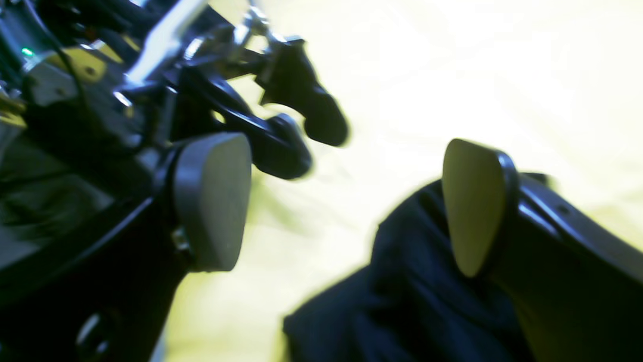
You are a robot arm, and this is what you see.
(1) How far is the surface at x=375, y=71 from where the picture was taken?
Solution: The z-distance from the camera to the surface at x=375, y=71 is 39.3 cm.
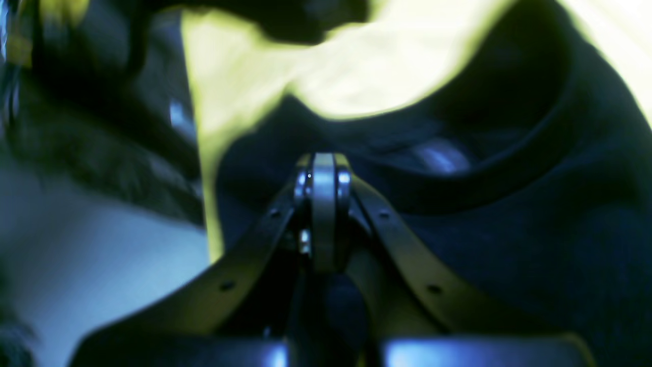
(2) How far is the surface at x=325, y=201 from where the picture was taken?
Solution: The z-distance from the camera to the surface at x=325, y=201 is 9.5 cm.
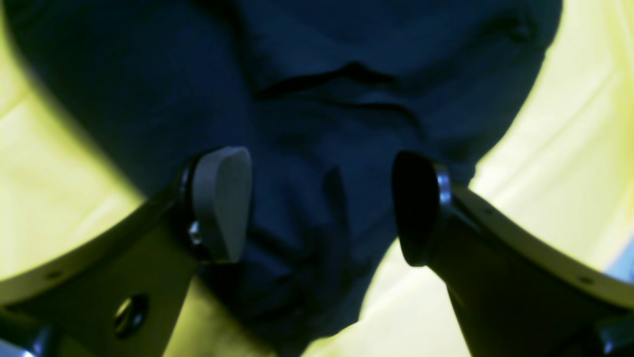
(3) How far is the surface at x=465, y=45 from where the picture was taken?
Solution: The z-distance from the camera to the surface at x=465, y=45 is 21.8 cm.
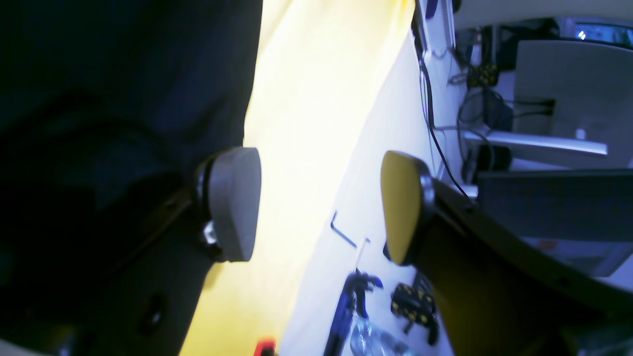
(4) How far is the surface at x=209, y=222 from where the picture was taken?
Solution: The z-distance from the camera to the surface at x=209, y=222 is 8.1 cm.
